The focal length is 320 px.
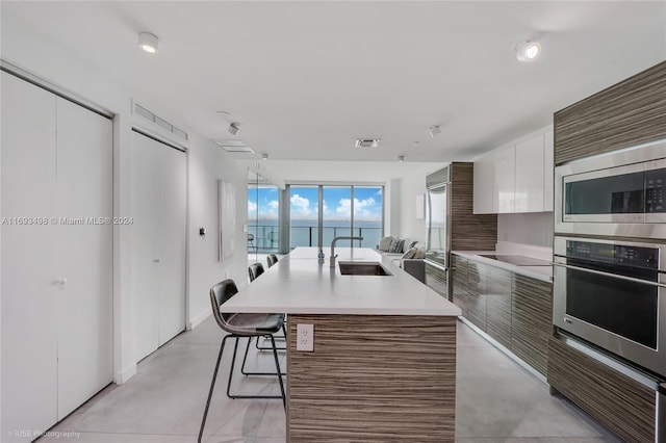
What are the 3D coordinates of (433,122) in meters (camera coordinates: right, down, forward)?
(1.03, -1.02, 3.23)

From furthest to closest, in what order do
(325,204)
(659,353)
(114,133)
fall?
(325,204), (114,133), (659,353)

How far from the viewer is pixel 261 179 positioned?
750 centimetres

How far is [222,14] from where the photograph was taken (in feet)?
5.09

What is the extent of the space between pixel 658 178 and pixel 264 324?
232cm

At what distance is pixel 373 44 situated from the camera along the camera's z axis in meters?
1.81

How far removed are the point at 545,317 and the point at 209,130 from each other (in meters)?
3.83

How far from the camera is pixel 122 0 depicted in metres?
1.46

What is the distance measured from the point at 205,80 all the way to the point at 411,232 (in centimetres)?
668

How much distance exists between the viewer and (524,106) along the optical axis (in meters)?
2.75

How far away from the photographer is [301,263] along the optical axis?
120 inches

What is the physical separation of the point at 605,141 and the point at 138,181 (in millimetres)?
3558

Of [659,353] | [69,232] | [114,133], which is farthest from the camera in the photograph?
[114,133]

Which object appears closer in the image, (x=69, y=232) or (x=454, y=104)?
(x=69, y=232)

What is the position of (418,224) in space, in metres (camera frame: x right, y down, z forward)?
(2.04, 0.06, 7.52)

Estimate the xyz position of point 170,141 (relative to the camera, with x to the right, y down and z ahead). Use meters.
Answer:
(-1.72, -0.84, 3.33)

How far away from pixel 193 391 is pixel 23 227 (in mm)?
1612

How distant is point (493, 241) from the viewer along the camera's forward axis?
4.36 m

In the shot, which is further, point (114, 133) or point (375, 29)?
point (114, 133)

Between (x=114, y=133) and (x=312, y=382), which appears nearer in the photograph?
(x=312, y=382)

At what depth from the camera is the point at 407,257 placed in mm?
5609

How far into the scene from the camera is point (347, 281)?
218 cm

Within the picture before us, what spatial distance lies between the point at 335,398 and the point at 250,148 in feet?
12.0
